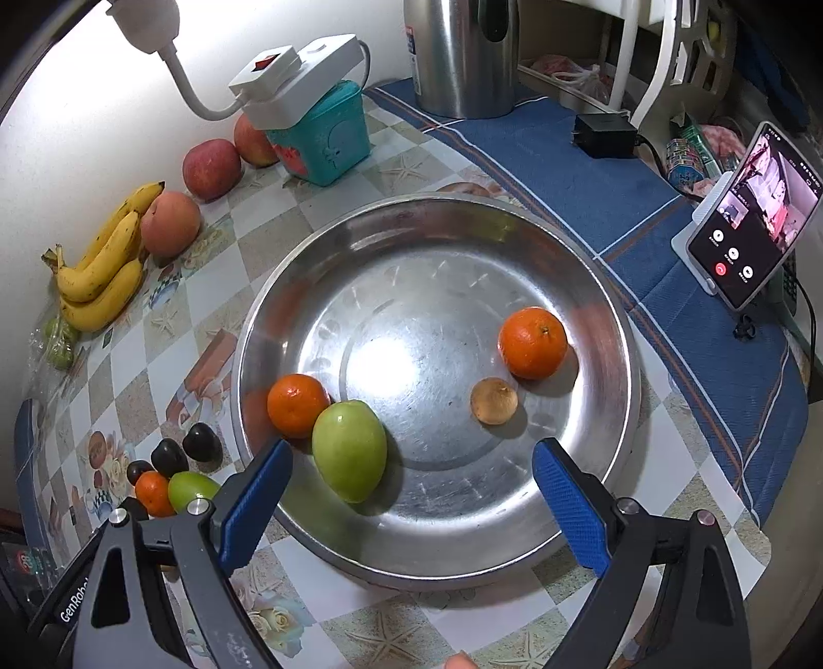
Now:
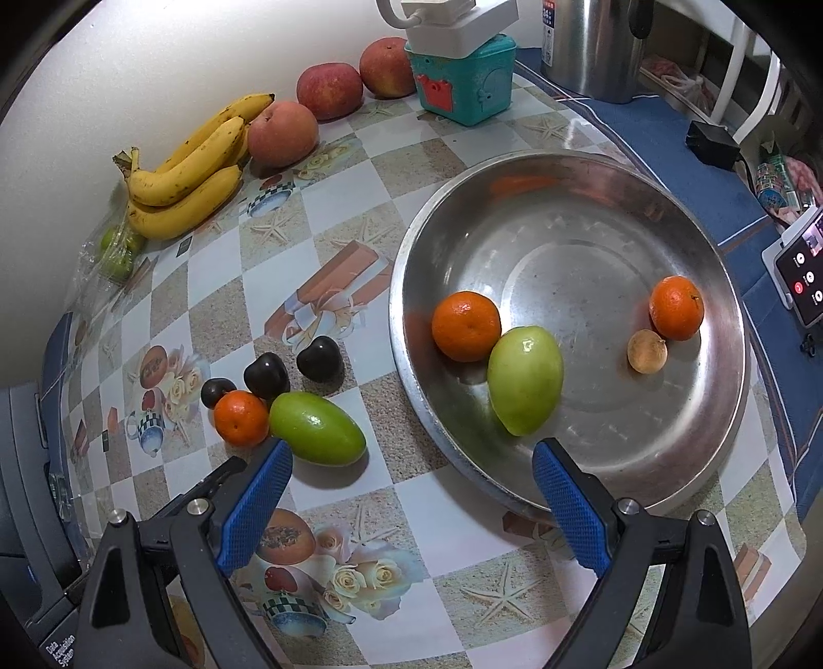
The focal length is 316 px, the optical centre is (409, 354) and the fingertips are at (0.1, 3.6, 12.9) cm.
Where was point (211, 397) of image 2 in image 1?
[133, 477]
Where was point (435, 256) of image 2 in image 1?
[273, 339]
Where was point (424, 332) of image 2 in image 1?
[263, 415]
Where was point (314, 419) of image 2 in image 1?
[195, 494]
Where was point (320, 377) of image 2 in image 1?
[202, 458]
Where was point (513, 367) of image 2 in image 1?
[321, 447]
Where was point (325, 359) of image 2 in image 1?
[201, 444]
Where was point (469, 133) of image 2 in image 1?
[325, 194]
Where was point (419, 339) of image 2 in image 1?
[259, 422]
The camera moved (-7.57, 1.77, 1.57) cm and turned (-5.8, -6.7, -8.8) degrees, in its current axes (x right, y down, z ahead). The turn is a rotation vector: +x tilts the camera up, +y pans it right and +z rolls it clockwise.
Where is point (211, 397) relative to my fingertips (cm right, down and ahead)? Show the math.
In image 1: (133, 477)
Lens distortion: too large to triangulate
Depth by eye ≈ 17.6 cm
Right of the camera ≈ -13.0 cm
Down from the camera ≈ 2.8 cm
From the fingertips = (right, down, depth) − fingertips = (-13.0, 2.8, 17.6) − (0.1, 3.6, 12.9) = (-13.1, -0.8, 4.7) cm
Is that point where the fingertips would close? no
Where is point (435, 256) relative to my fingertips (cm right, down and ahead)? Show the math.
In image 1: (273, 339)
Lens distortion: too large to triangulate
Depth by eye ≈ 17.5 cm
Right of the camera ≈ 1.5 cm
Down from the camera ≈ -5.6 cm
From the fingertips = (right, down, depth) − fingertips = (1.5, -5.6, 17.5) − (0.1, 3.6, 12.9) = (1.4, -9.2, 4.6) cm
Is that point where the fingertips would close? no
